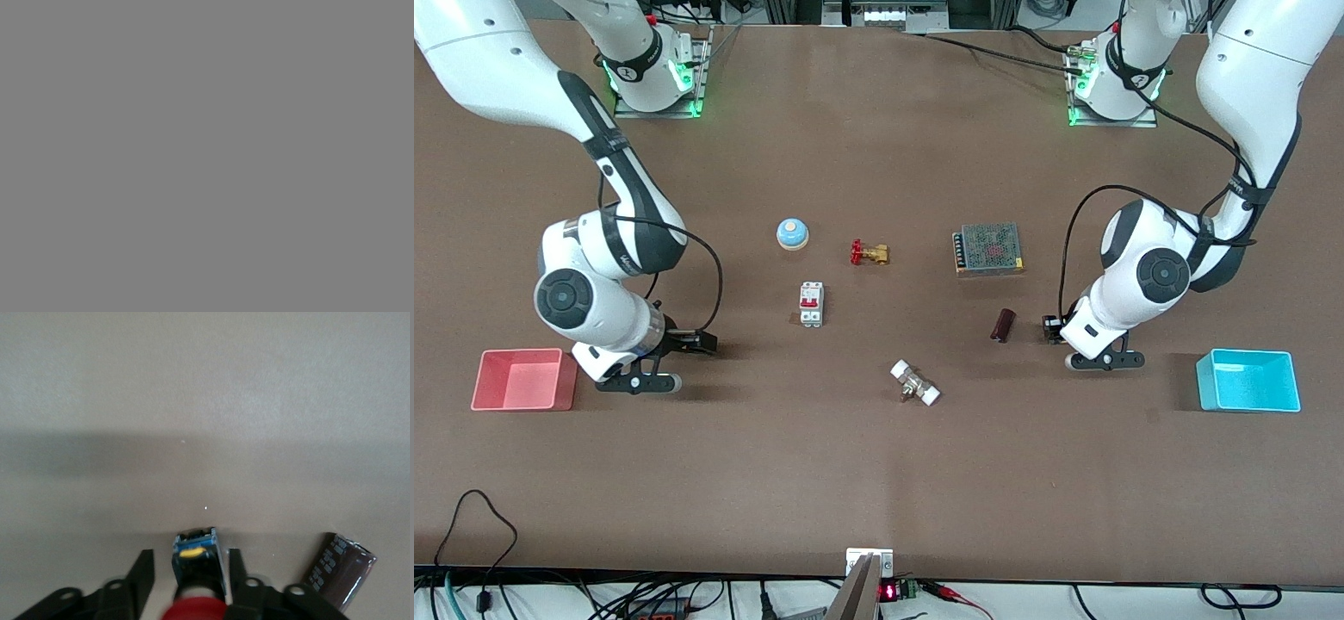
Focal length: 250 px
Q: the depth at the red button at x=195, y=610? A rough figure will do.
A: Close to 11 centimetres.
